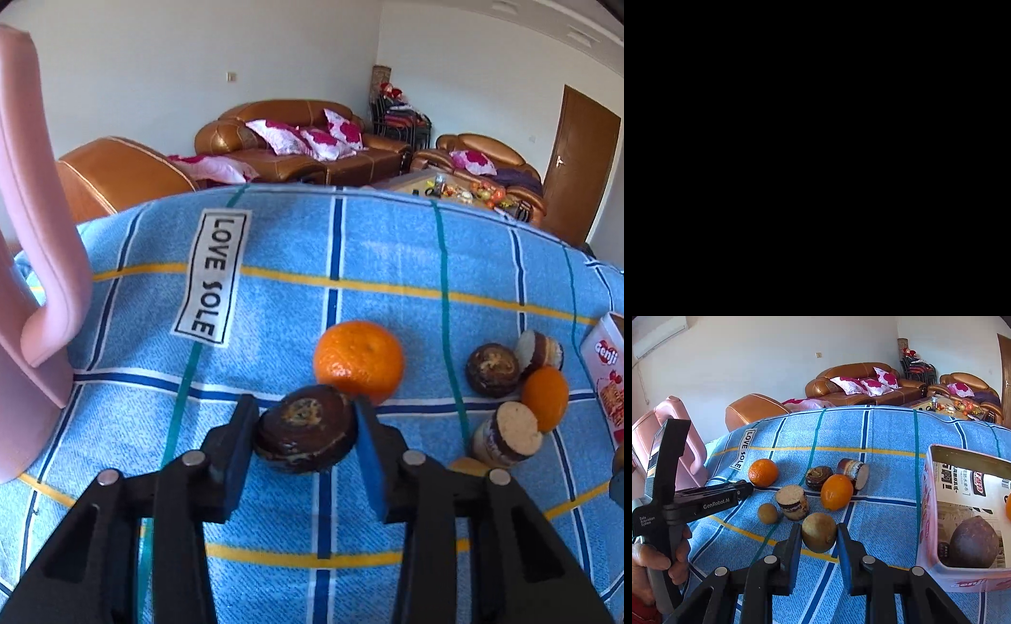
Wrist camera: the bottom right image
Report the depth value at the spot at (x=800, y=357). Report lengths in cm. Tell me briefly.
From where the picture was taken, the spot at (x=800, y=357) is about 204.8 centimetres away.

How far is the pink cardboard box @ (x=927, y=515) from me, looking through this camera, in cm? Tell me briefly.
From where the picture was taken, the pink cardboard box @ (x=927, y=515) is about 11.8 centimetres away.

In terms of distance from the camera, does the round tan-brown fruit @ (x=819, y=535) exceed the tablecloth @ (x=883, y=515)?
Nope

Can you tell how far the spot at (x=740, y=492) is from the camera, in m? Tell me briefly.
The estimated depth of the spot at (x=740, y=492) from the camera is 0.196 metres.

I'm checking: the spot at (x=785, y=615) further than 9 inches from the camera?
Nope

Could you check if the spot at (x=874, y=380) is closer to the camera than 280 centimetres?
Yep

